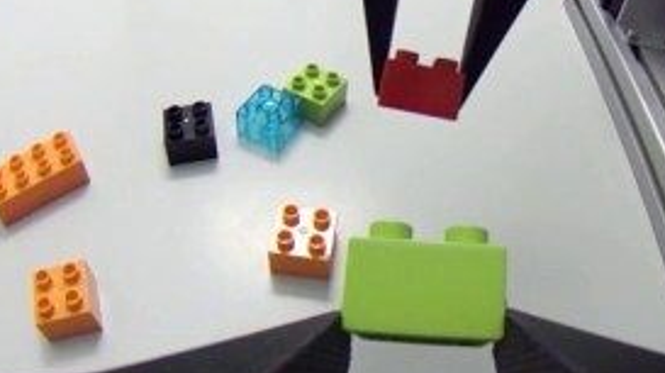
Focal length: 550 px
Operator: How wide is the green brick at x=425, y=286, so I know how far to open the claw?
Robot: About 20 millimetres
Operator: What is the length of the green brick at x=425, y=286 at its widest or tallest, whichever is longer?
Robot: About 33 millimetres
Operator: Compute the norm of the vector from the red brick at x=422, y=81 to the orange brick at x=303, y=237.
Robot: About 108 millimetres
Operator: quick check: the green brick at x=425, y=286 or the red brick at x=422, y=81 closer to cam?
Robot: The green brick
